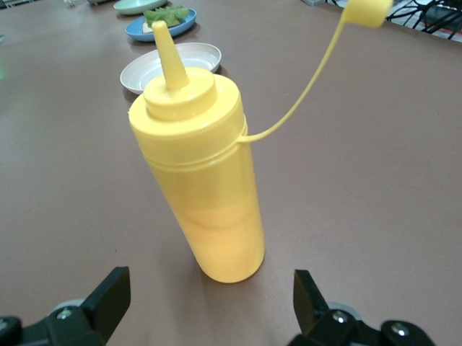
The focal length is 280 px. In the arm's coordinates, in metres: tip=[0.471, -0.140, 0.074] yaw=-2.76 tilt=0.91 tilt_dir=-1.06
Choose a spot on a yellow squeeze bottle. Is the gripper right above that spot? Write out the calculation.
Yellow squeeze bottle: pixel (203, 181)
Where the gripper would land: (235, 319)
Error right in the picture ≈ 0.005 m, ignoring height (the point only appears left of the landing spot because of the viewpoint)
Error up in the picture ≈ 0.028 m
Picture right, in the arm's axes = (cos(yaw), sin(yaw)) = (cos(-2.76), sin(-2.76)) = (-0.928, -0.372)
Picture up, in the arm's axes = (-sin(yaw), cos(yaw)) = (0.372, -0.928)
Move = error right × picture right + error up × picture up = 0.005 × (-0.928, -0.372) + 0.028 × (0.372, -0.928) = (0.006, -0.028) m
Target = tip + move = (0.471, -0.140) + (0.006, -0.028) = (0.477, -0.168) m
Length of the move = √(0.006² + (-0.028)²) = 0.029 m
Lined up (within 0.02 m)? 0.029 ≥ 0.02, so no
